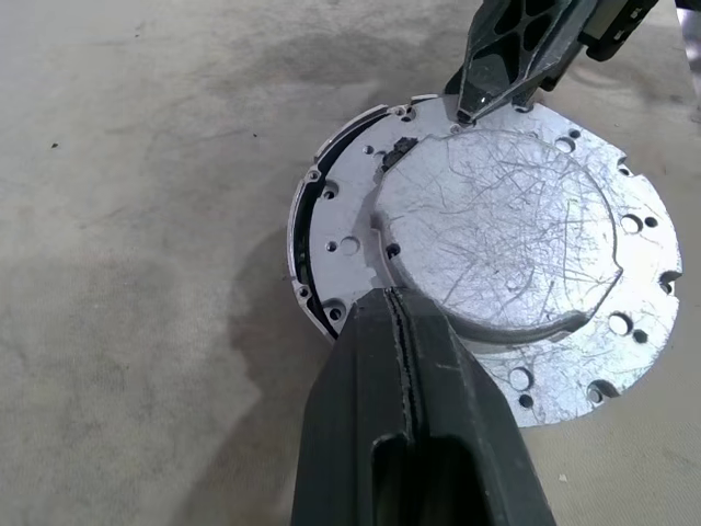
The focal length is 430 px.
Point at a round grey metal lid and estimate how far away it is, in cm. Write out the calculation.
Location: (517, 218)
Edge pixels: (315, 163), (669, 330)
Size in the image = √((669 - 315)² + (330 - 163)²) = 391 px
Actual size ≈ 10.2 cm
Distance from the camera = focal length · actual size / size in the image = 430 · 10.2 / 391 = 11.2 cm
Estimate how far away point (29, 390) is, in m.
0.121
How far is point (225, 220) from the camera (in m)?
0.156
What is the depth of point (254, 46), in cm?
21.6
